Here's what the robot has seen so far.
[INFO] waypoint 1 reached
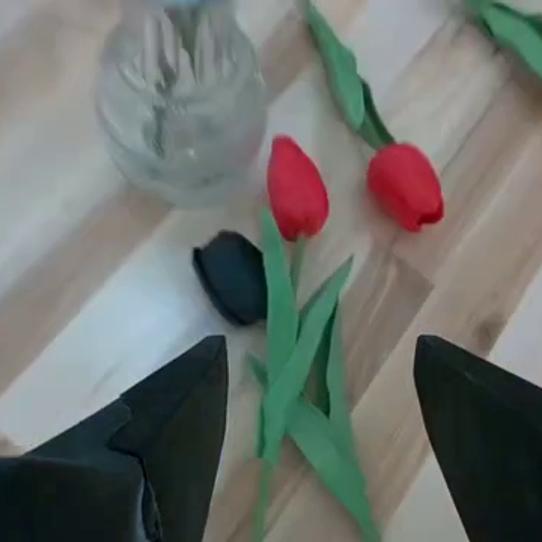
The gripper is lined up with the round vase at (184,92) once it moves 4 cm left and 6 cm up.
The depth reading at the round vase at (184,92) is 17 cm.
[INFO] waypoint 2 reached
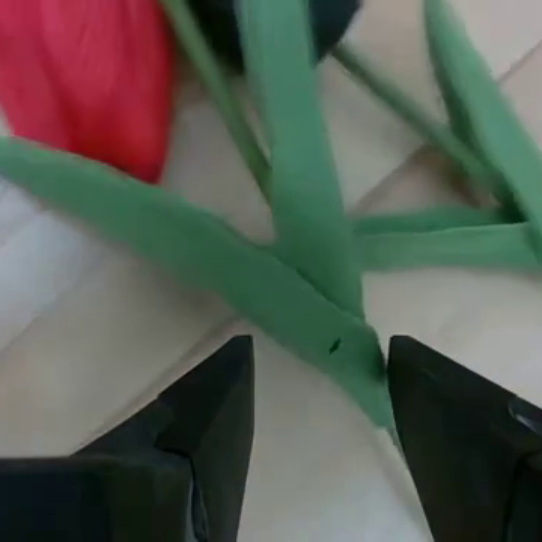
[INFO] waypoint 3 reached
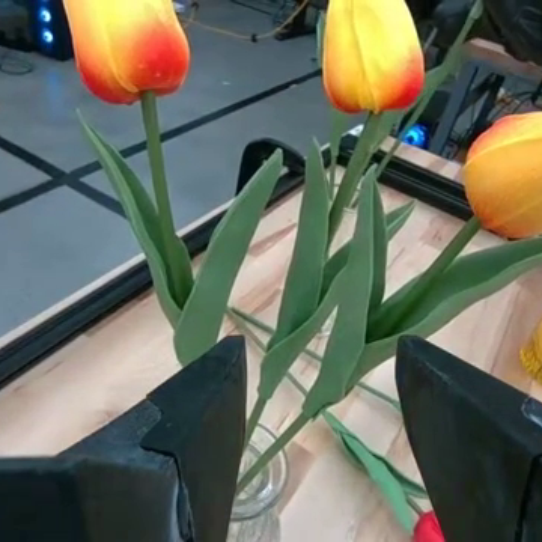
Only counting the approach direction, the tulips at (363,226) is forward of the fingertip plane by 5 cm.
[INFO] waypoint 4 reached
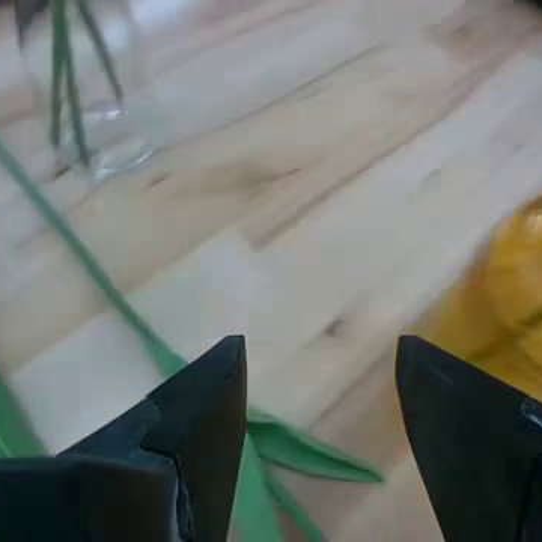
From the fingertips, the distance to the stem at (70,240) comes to 17 cm.
